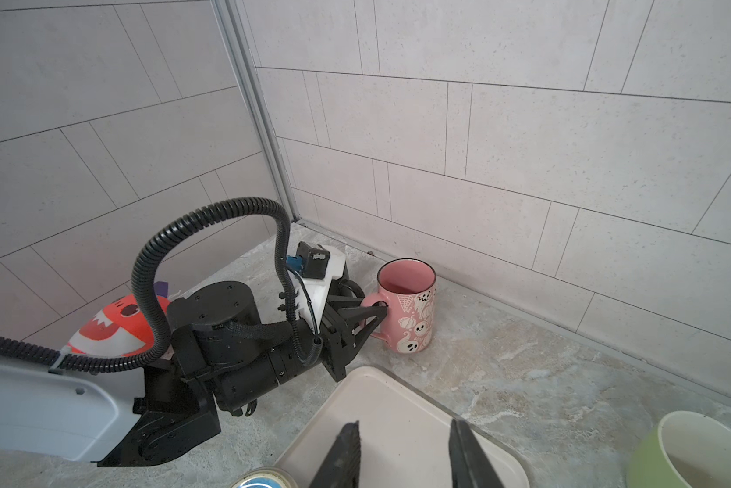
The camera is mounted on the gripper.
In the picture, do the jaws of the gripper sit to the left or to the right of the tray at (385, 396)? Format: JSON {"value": "right"}
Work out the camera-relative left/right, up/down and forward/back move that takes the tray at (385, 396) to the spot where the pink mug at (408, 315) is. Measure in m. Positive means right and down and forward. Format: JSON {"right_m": 0.034, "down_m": -0.115, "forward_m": -0.021}
